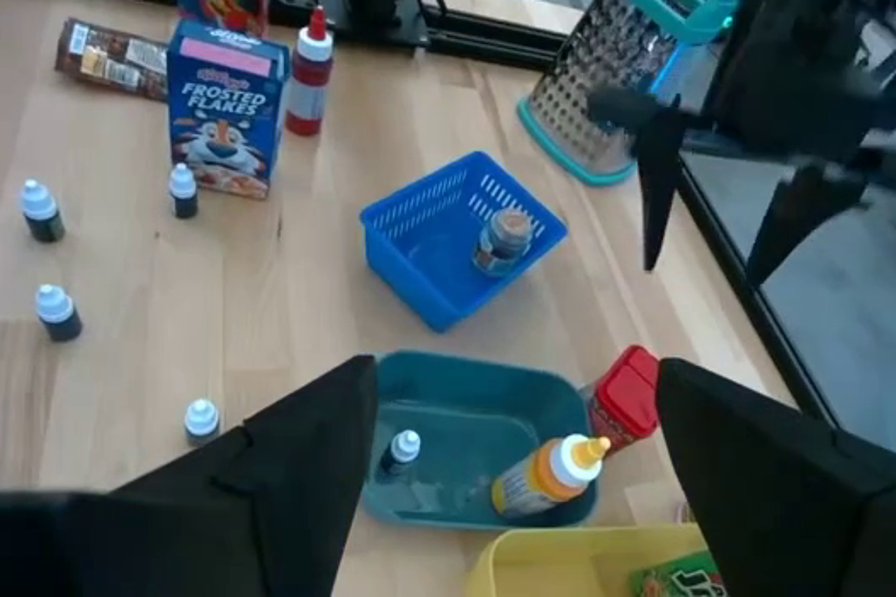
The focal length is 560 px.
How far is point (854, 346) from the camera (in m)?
2.060
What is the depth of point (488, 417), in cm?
41.8
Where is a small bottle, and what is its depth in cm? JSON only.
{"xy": [38, 203], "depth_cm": 35.4}
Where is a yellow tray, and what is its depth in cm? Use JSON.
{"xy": [539, 562], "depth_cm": 36.9}
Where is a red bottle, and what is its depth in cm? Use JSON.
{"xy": [313, 62], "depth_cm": 46.1}
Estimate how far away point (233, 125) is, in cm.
40.1
